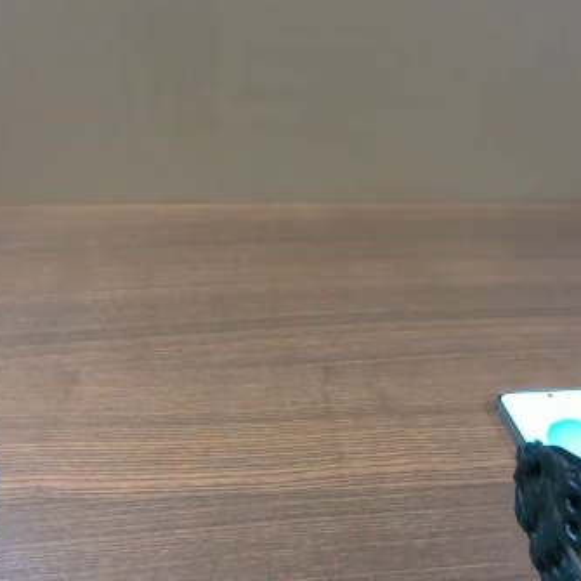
Question: Along the line the hand is pointing, how far ahead of the fingertips does the phone lie?
A) 0.105 m
B) 0.361 m
C) 0.194 m
Answer: C

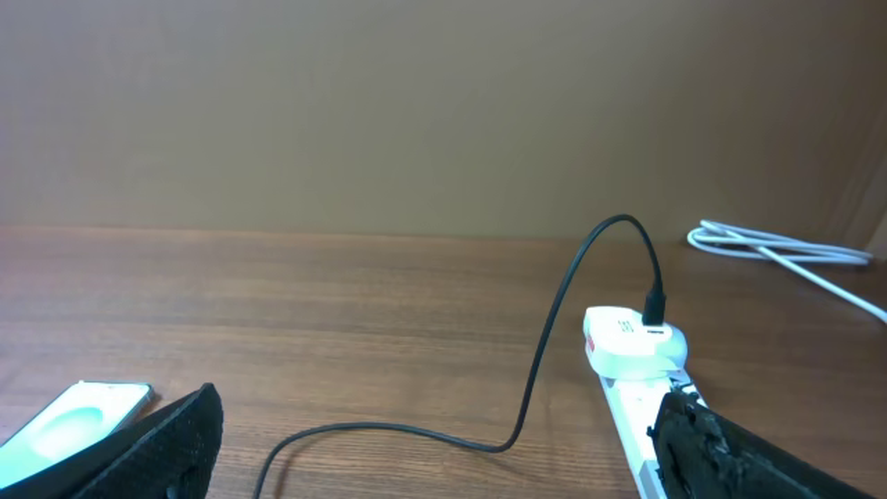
Question: Along the line the hand is pointing, how far ahead of the fingertips does the phone lie?
A) 0.180 m
B) 0.279 m
Answer: A

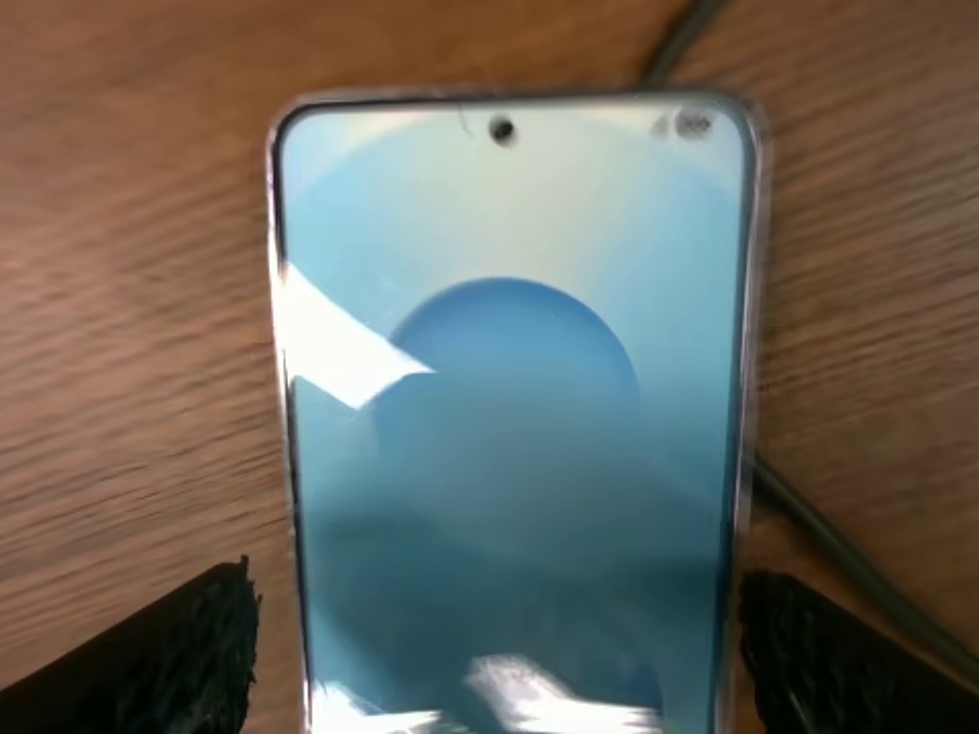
Question: Along the line the hand is pointing, how far ahead of the fingertips does the phone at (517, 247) lie (meters)?
Answer: 0.019 m.

